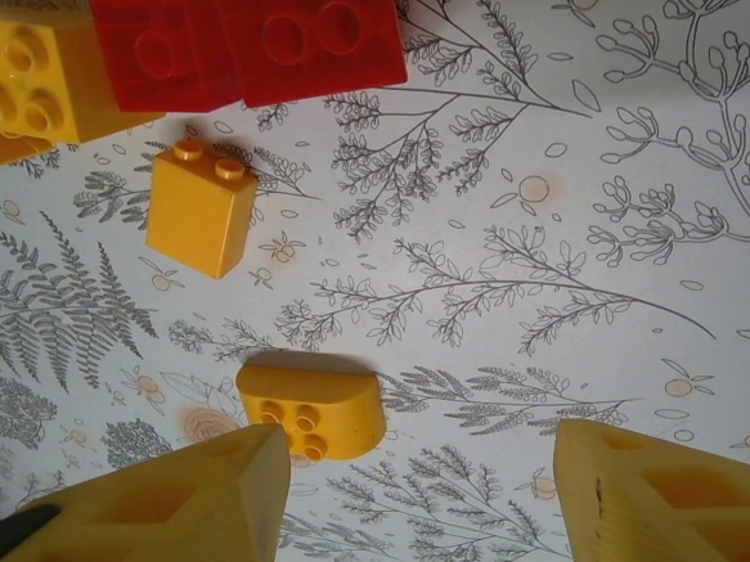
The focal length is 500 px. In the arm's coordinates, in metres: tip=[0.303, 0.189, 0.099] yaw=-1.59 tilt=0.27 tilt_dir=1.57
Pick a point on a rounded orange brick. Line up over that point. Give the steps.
Rounded orange brick: at (310, 412)
Going straight down, the gripper lands at: (486, 249)
Error right in the picture: about -0.065 m
Error up in the picture: about -0.070 m
Picture right, in the arm's axes = (cos(yaw), sin(yaw)) = (cos(-1.59), sin(-1.59)) = (-0.019, -1.000)
Picture up, in the arm's axes = (-sin(yaw), cos(yaw)) = (1.000, -0.019)
Move = error right * picture right + error up * picture up = -0.065 * (-0.019, -1.000) + (-0.070) * (1.000, -0.019) = (-0.069, 0.066) m
New position = tip + move = (0.303, 0.189) + (-0.069, 0.066) = (0.234, 0.255) m
Length of the move = sqrt((-0.069)^2 + 0.066^2) = 0.095 m
Lined up before moving (within 0.02 m)? 0.095 >= 0.02, so no
